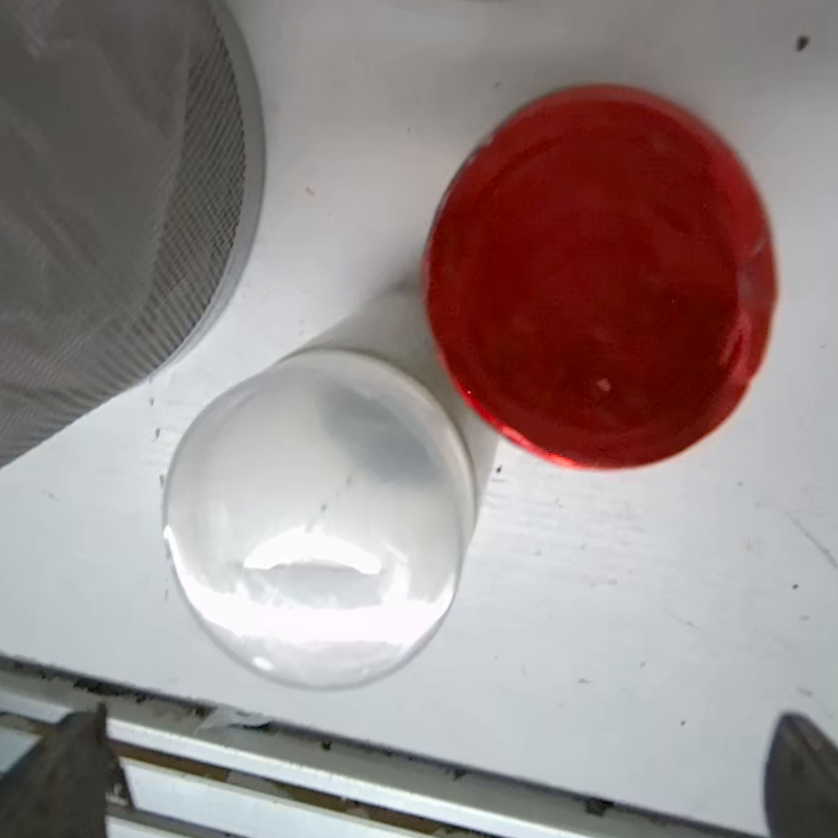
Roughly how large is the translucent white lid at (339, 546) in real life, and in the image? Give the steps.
Real size: about 6.0 cm
Opposite edges: (249, 380), (401, 661)
Size in pixels = sqrt((401 - 249)^2 + (661 - 380)^2) = 319 px
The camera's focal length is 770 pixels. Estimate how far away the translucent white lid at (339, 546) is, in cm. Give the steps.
Distance from the camera = focal length * real size / size in pixels = 770 * 6.0 / 319 = 14.5 cm
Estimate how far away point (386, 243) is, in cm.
27.7
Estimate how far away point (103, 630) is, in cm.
32.4
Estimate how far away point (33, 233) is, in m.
0.175
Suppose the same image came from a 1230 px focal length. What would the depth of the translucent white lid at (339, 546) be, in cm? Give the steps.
Distance from the camera = focal length * real size / size in pixels = 1230 * 6.0 / 319 = 23.1 cm
